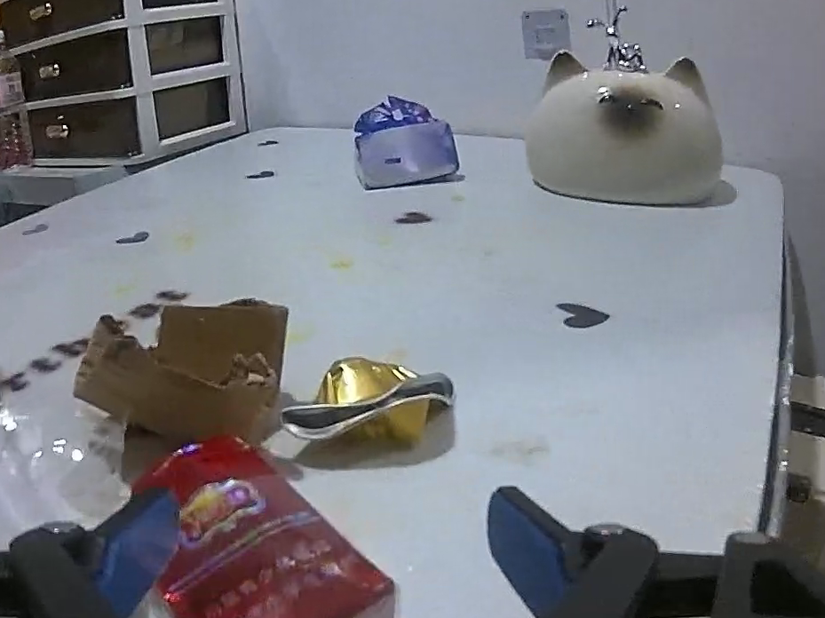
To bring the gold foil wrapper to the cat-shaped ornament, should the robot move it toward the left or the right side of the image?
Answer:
Right.
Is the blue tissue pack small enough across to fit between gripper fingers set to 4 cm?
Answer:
No.
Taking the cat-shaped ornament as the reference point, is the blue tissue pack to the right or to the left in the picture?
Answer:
Left.
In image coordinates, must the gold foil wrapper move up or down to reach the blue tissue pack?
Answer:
Up.
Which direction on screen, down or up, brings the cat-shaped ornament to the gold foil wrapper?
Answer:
Down.
